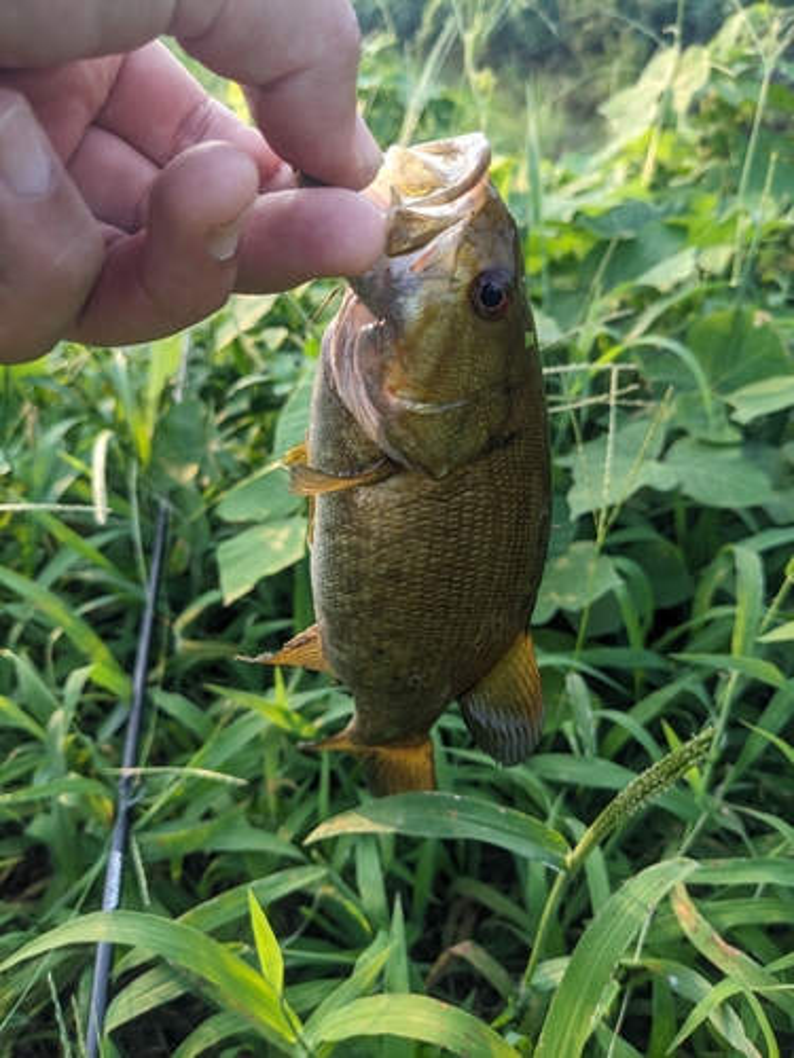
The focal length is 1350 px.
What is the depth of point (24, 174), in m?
0.32
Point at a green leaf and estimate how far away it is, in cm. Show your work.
Position in the image: (452, 824)
Opposite edges: (314, 830), (564, 838)
Span in pixels = sqrt((564 - 314)**2 + (838 - 830)**2) = 250 px
Real span ~ 7.5 cm
Depth = focal length * real span / span in pixels = 1350 * 7.5 / 250 = 40.5 cm
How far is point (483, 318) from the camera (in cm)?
36.7
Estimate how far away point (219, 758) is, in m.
0.48
